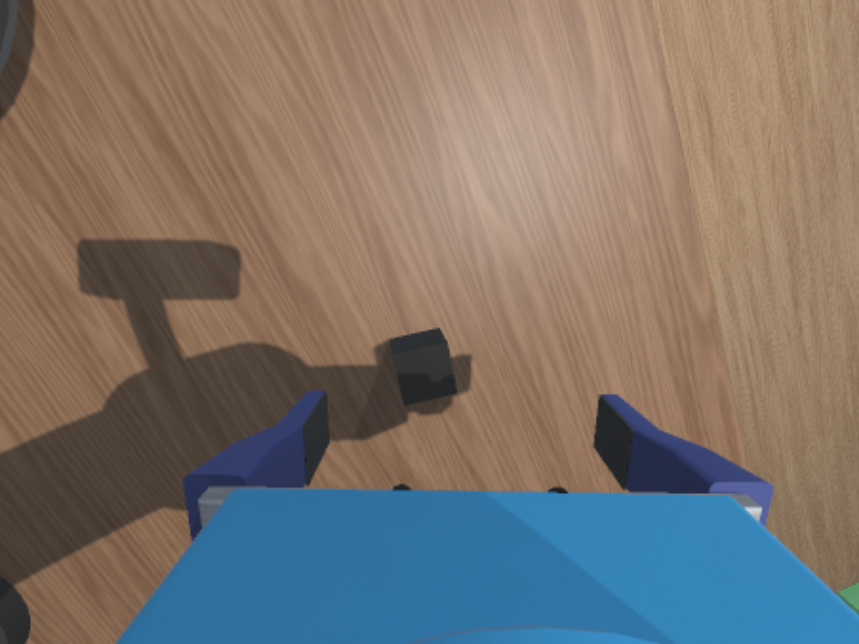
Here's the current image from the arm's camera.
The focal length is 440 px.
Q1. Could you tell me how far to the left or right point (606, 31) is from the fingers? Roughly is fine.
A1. Roughly 8 centimeters to the right for point (606, 31).

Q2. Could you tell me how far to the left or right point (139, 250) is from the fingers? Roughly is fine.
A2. Roughly 16 centimeters to the left for point (139, 250).

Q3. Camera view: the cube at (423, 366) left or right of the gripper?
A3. Left, judging by the image.

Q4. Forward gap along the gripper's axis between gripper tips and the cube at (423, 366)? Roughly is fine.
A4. 6 centimeters.

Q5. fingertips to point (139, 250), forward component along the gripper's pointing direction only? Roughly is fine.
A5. Estimated 7 centimeters.

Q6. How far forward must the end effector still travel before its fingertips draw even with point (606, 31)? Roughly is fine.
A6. Approximately 10 centimeters.

